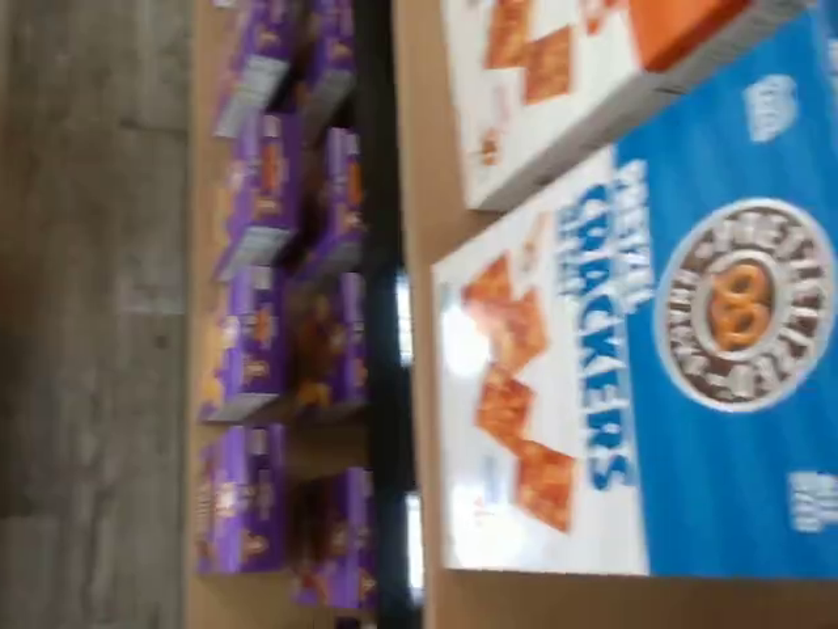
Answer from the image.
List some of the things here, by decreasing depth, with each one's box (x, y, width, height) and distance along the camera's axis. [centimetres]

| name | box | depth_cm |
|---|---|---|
| purple snack box | [304, 0, 51, 144] | 94.9 |
| purple snack box | [295, 273, 72, 148] | 91.3 |
| purple snack box | [301, 127, 63, 159] | 91.1 |
| purple snack box | [215, 0, 85, 138] | 89.6 |
| purple snack box | [195, 443, 22, 131] | 86.5 |
| purple snack box | [215, 114, 87, 168] | 86.0 |
| purple snack box | [297, 468, 80, 141] | 81.3 |
| purple snack box | [200, 266, 85, 156] | 80.8 |
| purple snack box | [215, 425, 70, 149] | 76.8 |
| white and orange cracker box | [441, 0, 366, 211] | 34.7 |
| blue cracker box | [433, 1, 405, 578] | 24.6 |

